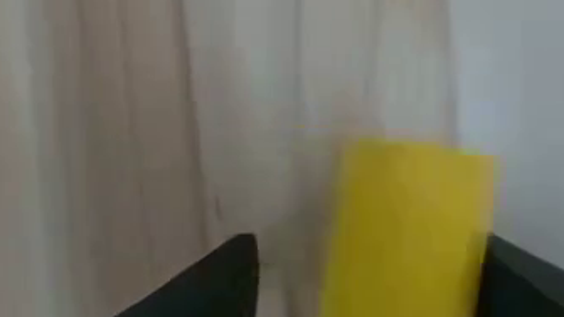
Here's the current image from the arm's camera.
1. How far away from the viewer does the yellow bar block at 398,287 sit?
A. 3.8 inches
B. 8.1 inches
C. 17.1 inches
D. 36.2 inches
A
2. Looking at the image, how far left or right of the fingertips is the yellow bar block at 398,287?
0.2 inches right.
